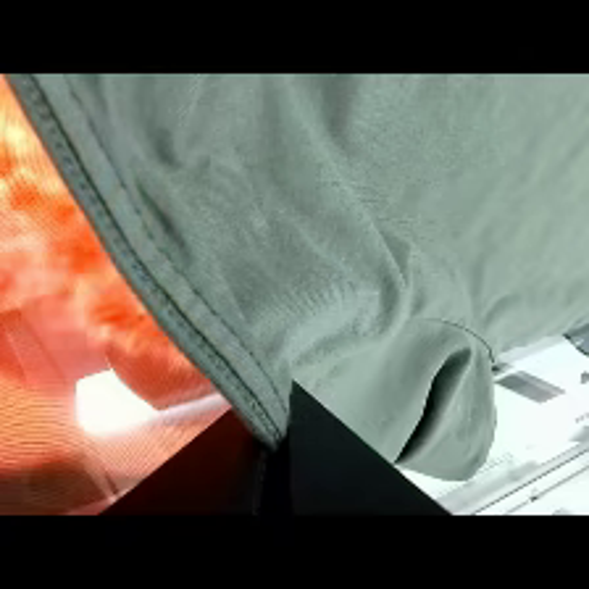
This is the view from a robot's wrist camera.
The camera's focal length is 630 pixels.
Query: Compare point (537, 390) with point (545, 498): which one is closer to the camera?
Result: point (537, 390)
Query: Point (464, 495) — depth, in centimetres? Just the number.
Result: 42.7
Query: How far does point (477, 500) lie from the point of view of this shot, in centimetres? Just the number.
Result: 44.1
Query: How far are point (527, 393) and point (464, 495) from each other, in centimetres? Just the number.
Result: 8.4
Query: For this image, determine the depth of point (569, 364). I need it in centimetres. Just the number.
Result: 41.0
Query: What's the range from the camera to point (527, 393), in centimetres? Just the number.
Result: 40.3
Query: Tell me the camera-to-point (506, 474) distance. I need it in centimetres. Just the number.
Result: 44.5
